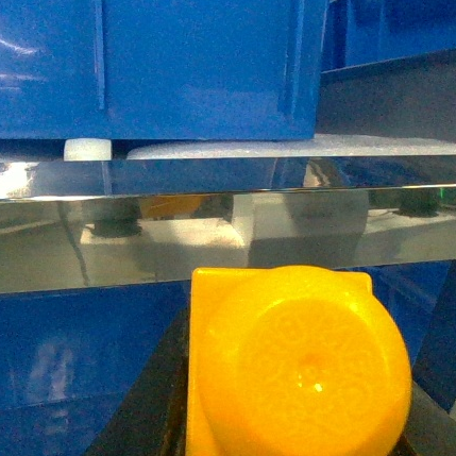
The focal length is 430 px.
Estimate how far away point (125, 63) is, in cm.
20.9
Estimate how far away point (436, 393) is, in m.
0.26
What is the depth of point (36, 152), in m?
0.22
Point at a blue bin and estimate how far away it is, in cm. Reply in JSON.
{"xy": [141, 52], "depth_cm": 20.9}
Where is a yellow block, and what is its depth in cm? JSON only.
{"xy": [300, 368], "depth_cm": 6.0}
